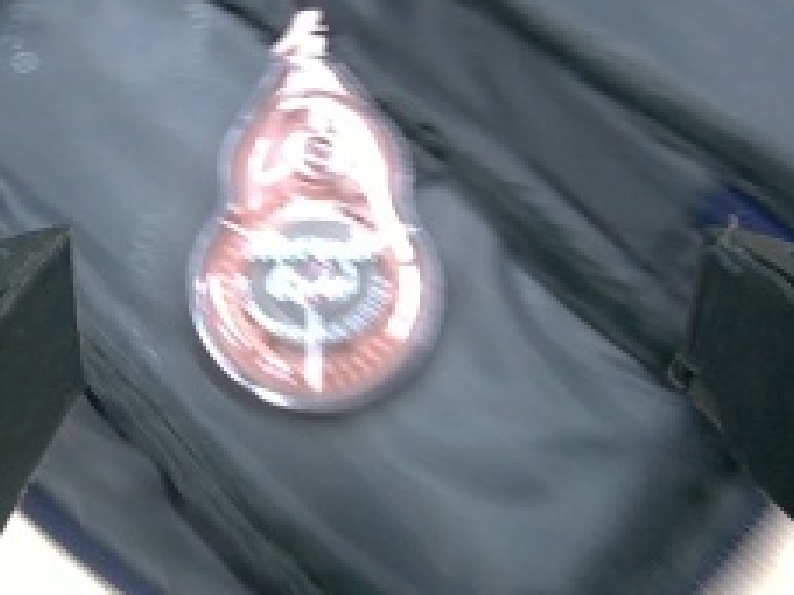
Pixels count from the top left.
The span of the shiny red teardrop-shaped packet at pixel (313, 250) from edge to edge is 51 mm.
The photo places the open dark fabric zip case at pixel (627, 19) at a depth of 160 mm.
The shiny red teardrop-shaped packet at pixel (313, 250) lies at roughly 173 mm from the camera.
